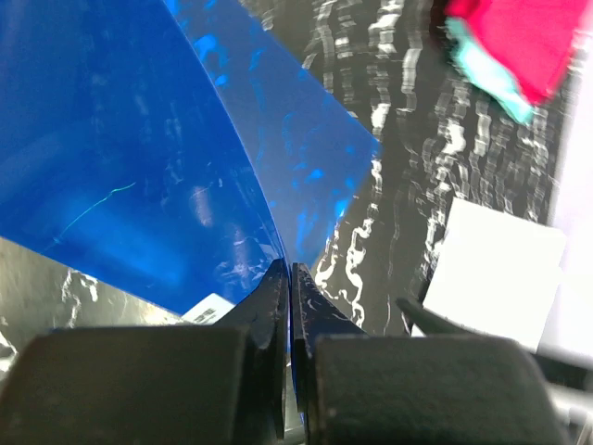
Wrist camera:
depth check: the surface at (446, 16) vs the surface at (243, 48), which is farther
Reply in plain English.

The surface at (446, 16) is deeper.

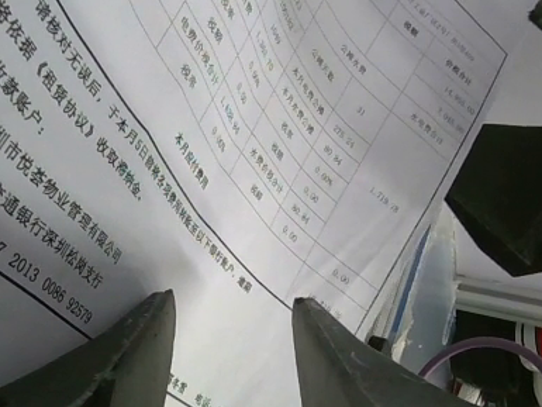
depth check: the surface at (107, 304) vs the surface at (534, 369), which is farther
Reply in plain English.

The surface at (534, 369) is deeper.

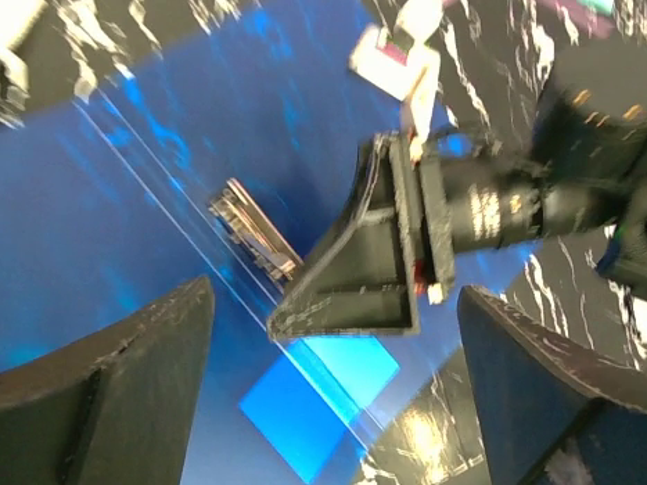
depth check: the surface at (154, 438) vs the surface at (640, 255), which is farther
Reply in plain English.

The surface at (640, 255) is deeper.

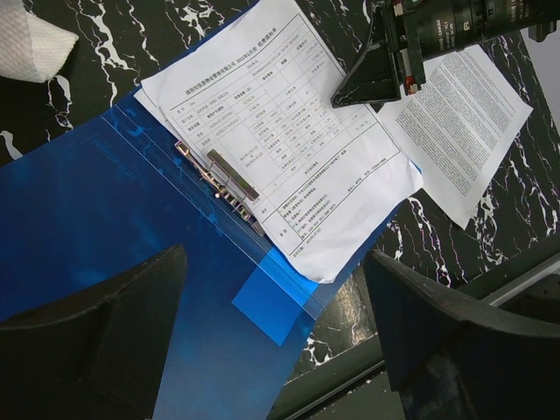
depth check: the surface at (287, 152) vs the surface at (495, 340), which is farther
Reply in plain English.

The surface at (287, 152) is deeper.

